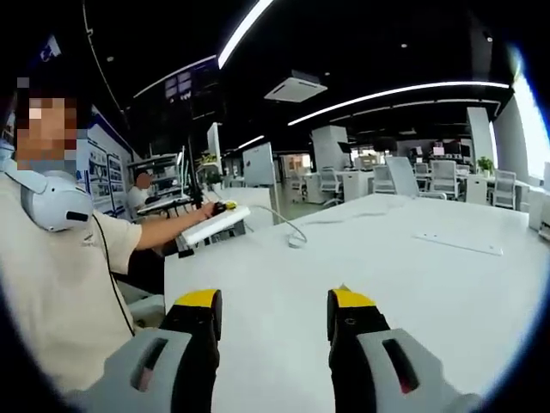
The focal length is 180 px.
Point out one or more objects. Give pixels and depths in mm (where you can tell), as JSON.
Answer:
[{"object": "person", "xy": [51, 284]}, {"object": "power strip", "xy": [215, 226], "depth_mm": 495}, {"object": "white table", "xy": [361, 258], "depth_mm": 357}]

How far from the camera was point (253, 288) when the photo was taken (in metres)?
0.309

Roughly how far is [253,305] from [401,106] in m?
5.875

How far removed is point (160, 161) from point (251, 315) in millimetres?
5567

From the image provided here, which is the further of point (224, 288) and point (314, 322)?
point (224, 288)

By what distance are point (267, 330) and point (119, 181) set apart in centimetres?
441.9

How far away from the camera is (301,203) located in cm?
486.6

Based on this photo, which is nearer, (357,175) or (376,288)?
(376,288)

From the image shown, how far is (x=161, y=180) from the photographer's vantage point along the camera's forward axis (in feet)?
14.285

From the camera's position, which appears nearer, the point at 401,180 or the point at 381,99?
the point at 401,180

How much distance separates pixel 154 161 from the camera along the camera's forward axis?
429.3 centimetres

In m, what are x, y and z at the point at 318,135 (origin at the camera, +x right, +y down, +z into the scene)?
(1.515, -2.549, 5.778)

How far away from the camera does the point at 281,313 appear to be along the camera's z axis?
237 mm

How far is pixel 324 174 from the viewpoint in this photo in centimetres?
407.6

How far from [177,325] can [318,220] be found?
0.637 meters

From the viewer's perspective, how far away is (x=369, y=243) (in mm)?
421

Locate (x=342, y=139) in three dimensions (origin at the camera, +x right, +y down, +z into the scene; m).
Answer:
(2.364, -2.418, 5.675)

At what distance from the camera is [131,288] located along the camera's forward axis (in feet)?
3.281
